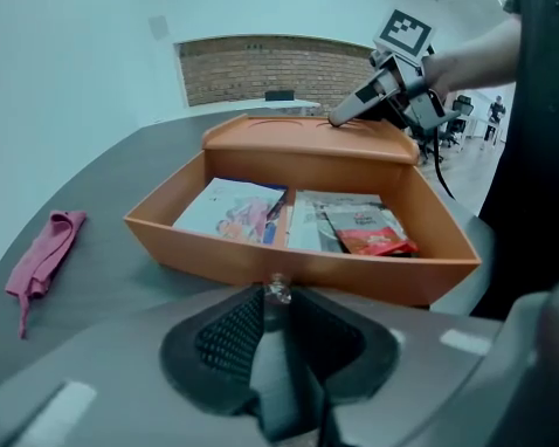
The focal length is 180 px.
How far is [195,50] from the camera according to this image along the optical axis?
1.078 m

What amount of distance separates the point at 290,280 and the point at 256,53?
2.073m

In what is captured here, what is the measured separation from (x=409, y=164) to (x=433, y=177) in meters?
2.327

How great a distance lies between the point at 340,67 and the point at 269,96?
121.2 centimetres

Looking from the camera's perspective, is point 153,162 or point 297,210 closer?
point 297,210

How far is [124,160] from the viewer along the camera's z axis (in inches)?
14.08

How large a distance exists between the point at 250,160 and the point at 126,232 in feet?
0.565

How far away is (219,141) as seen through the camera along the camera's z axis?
19.1 centimetres

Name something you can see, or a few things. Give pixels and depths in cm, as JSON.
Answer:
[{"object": "drawer", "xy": [291, 267], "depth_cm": 10.5}]

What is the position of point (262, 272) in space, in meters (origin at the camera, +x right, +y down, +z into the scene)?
(-0.011, 0.031, 0.112)

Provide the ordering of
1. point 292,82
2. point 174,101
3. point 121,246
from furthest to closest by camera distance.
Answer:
point 292,82 → point 174,101 → point 121,246

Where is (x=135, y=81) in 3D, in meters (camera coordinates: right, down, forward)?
(-0.839, -0.795, 0.634)

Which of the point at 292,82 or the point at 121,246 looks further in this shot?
the point at 292,82

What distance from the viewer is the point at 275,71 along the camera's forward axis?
144.8cm

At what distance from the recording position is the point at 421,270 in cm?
8.4

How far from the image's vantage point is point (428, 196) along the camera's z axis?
0.404 ft

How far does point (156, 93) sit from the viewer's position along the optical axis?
0.945 m

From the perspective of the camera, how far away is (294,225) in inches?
6.28
